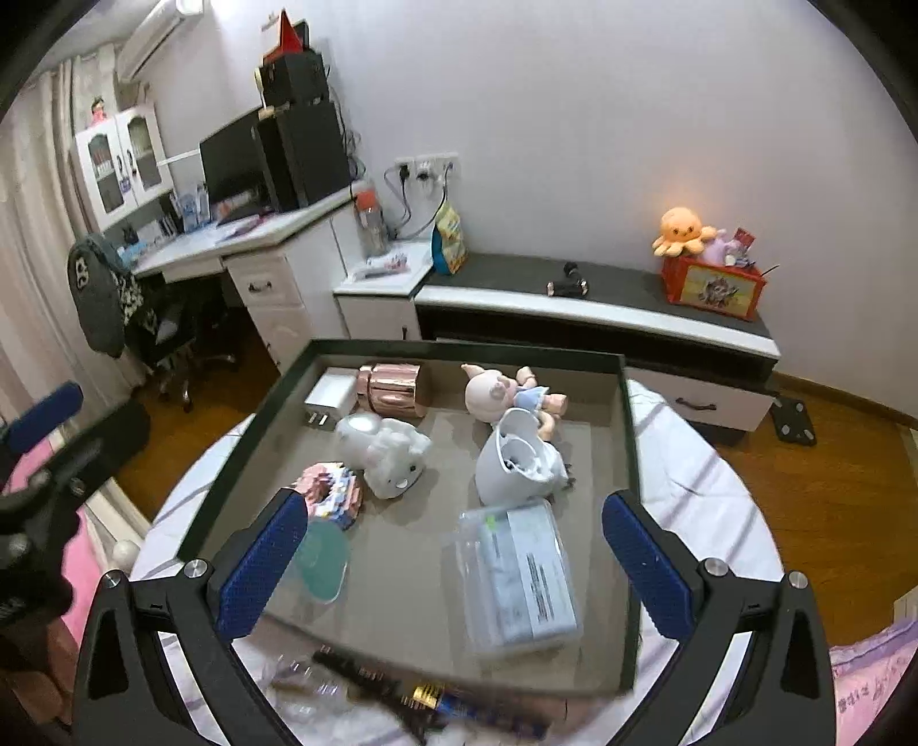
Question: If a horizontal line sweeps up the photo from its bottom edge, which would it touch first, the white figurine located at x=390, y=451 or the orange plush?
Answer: the white figurine

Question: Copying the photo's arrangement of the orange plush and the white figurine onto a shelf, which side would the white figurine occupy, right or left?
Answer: left

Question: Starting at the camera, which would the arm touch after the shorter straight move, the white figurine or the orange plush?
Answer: the white figurine

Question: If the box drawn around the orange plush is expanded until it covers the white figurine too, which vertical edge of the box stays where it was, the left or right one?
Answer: right

